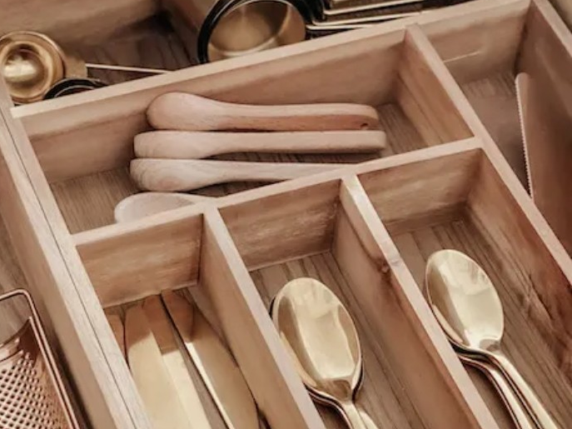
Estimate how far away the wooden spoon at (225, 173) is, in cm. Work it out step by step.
Opposite edges: (130, 163), (346, 168)
Real size parallel to the image plane ≈ 15.5 cm
Apparent size = sqrt((346 - 130)^2 + (168 - 163)^2) = 216 px
Focal length ≈ 1300 px
Depth = focal length * real size / apparent size = 1300 * 15.5 / 216 = 93.3 cm
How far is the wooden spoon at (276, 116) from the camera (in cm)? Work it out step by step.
Opposite edges: (147, 109), (380, 124)
Real size parallel to the image plane ≈ 16.8 cm
Apparent size = sqrt((380 - 147)^2 + (124 - 109)^2) = 233 px
Depth = focal length * real size / apparent size = 1300 * 16.8 / 233 = 93.7 cm
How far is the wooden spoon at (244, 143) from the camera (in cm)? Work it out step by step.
Opposite edges: (132, 146), (386, 143)
Real size parallel to the image plane ≈ 18.3 cm
Apparent size = sqrt((386 - 132)^2 + (146 - 143)^2) = 254 px
Depth = focal length * real size / apparent size = 1300 * 18.3 / 254 = 93.7 cm
